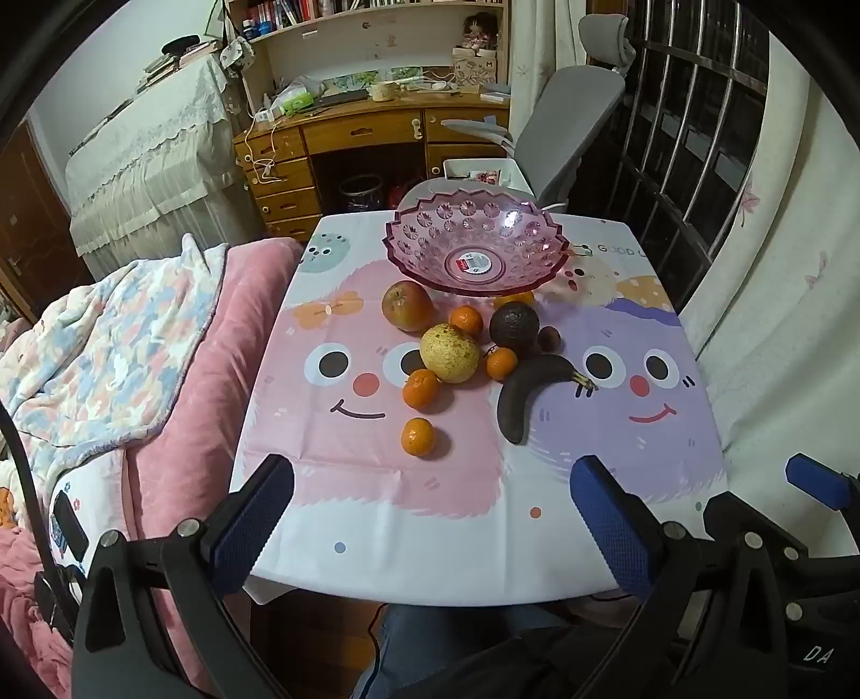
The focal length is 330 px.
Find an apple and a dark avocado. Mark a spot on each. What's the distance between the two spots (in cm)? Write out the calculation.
Apple: pixel (407, 305), depth ≈ 41.3 cm
Dark avocado: pixel (514, 324), depth ≈ 36.3 cm
Offset in the image plane ≈ 12.6 cm
Depth offset = 41.3 − 36.3 = 5.0 cm
Distance = √(offset in the image plane² + depth offset²) = √(12.6² + 5.0²) = 13.6 cm
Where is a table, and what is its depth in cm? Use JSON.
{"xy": [409, 554], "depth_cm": 30.3}
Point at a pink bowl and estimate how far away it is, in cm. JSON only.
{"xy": [476, 245], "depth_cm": 54.5}
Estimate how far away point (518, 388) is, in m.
0.372
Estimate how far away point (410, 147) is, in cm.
143.0
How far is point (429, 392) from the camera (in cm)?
36.7
